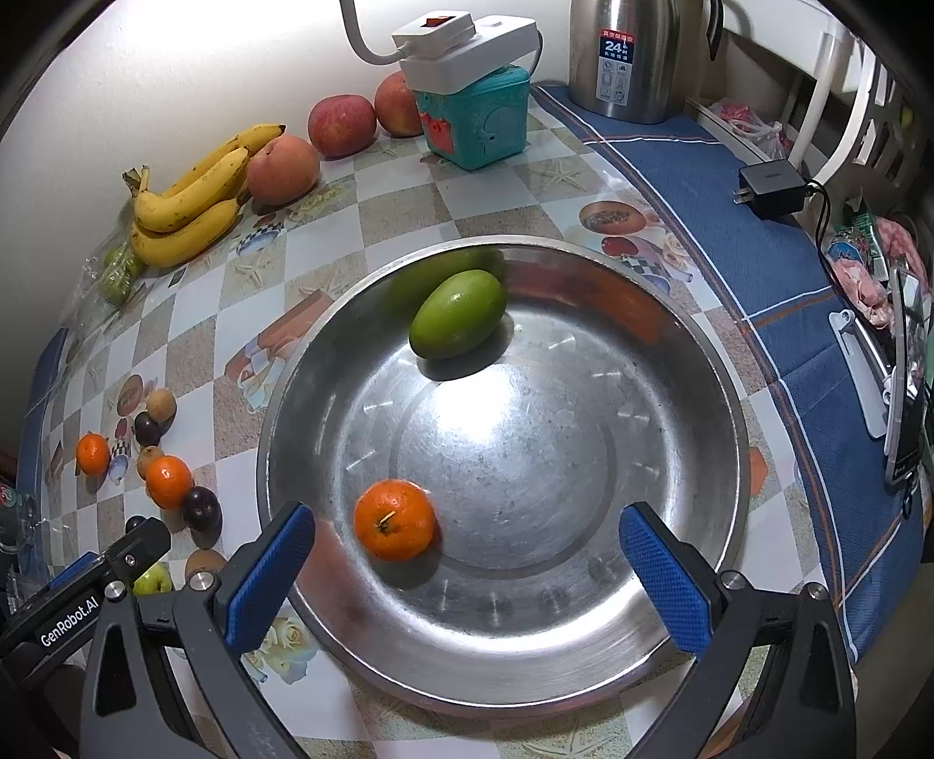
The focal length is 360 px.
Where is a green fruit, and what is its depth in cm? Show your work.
Position in the image: (457, 321)
Edges: (419, 356), (497, 277)
Size in the image = √((497 - 419)² + (356 - 277)²) = 111 px
True size ≈ 5.7 cm
Distance = focal length × true size / size in the image = 360 × 5.7 / 111 = 18.5 cm
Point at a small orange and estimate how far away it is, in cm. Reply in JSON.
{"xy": [396, 520], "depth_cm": 14.2}
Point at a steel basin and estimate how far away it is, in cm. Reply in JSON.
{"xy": [689, 526], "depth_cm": 14.1}
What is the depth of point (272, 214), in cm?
27.7
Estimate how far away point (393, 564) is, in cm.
16.2
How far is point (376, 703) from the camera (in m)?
0.134
